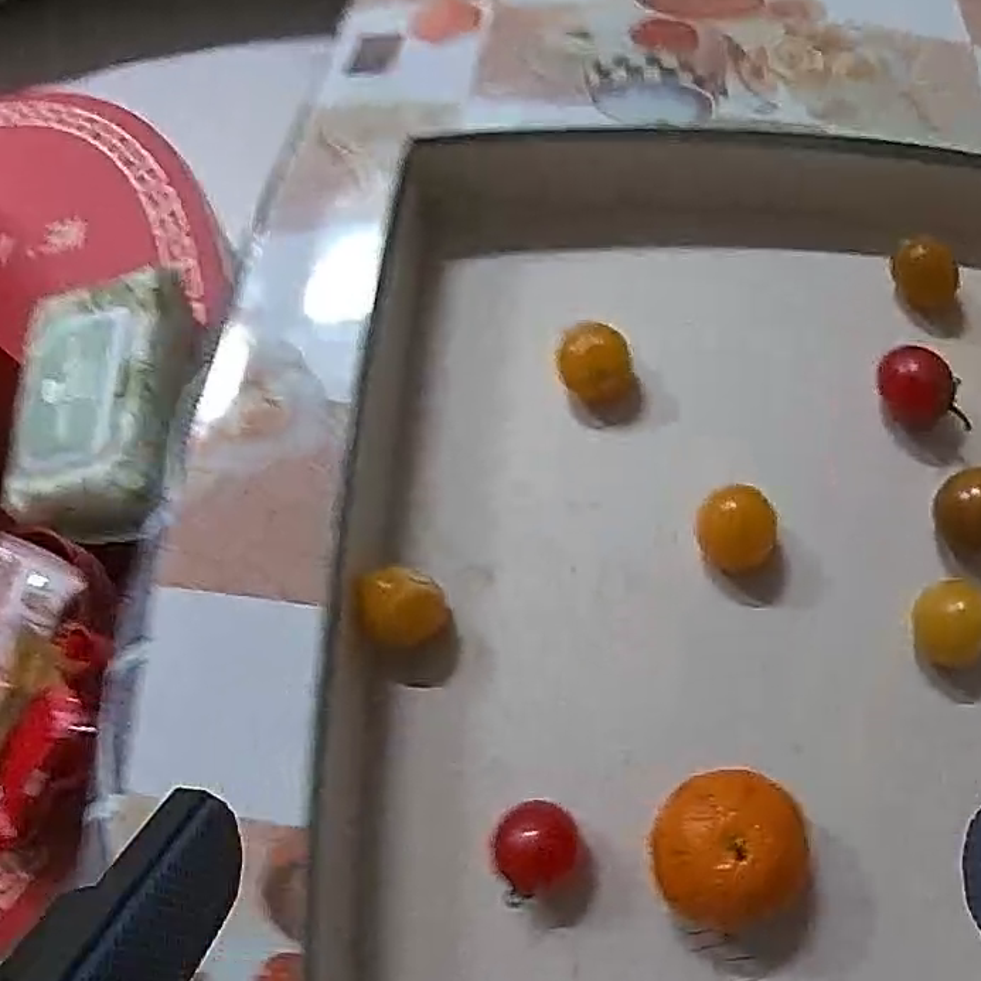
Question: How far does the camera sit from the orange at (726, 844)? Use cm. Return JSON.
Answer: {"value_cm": 18}

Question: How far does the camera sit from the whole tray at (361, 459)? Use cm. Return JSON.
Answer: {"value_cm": 22}

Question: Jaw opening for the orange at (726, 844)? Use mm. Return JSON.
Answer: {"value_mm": 36}

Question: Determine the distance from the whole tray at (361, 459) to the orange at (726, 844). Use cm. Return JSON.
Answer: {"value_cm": 13}

